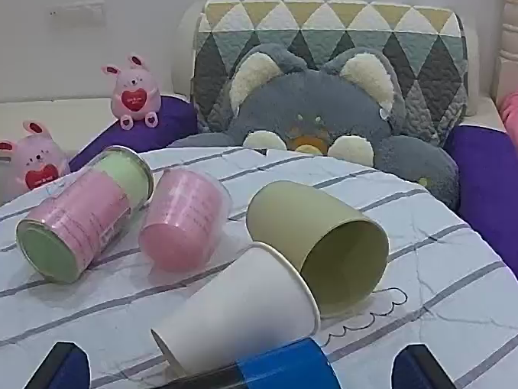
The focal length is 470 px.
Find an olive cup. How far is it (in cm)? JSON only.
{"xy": [315, 240], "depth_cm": 29.3}
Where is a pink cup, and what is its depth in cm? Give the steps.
Position in the image: (179, 217)
Edge pixels: (166, 272), (202, 172)
Apparent span = sqrt((202 - 166)^2 + (272 - 172)^2) = 106 px
Actual span: about 8.7 cm
Depth = focal length * actual span / apparent span = 470 * 8.7 / 106 = 38.6 cm
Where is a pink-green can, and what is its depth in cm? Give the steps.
Position in the image: (84, 212)
Edge pixels: (64, 186), (112, 239)
Apparent span = sqrt((112 - 64)^2 + (239 - 186)^2) = 72 px
Actual span: about 6.1 cm
Depth = focal length * actual span / apparent span = 470 * 6.1 / 72 = 39.8 cm
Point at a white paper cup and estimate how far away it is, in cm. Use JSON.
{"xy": [239, 308], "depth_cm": 26.7}
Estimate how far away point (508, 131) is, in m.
0.94
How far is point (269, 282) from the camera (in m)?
0.27
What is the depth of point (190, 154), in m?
0.56
